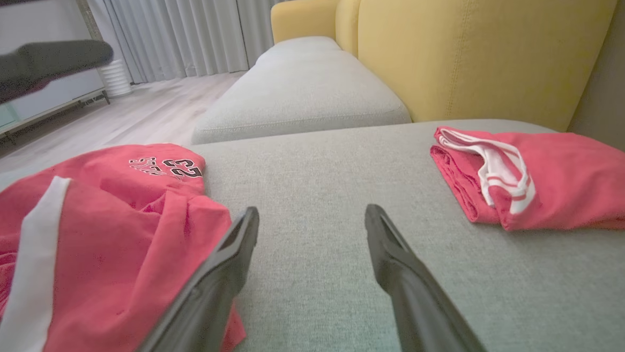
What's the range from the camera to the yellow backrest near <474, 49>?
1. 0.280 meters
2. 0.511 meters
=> 2.
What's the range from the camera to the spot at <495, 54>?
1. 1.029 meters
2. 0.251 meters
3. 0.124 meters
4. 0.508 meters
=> 4.
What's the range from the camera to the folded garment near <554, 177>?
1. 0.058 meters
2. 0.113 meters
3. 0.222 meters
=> 3.
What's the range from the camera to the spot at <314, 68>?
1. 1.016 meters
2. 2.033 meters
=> 1.
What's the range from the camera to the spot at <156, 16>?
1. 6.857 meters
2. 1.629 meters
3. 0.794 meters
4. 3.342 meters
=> 4.
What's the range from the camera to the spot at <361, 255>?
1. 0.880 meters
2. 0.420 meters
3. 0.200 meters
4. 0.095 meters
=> 3.
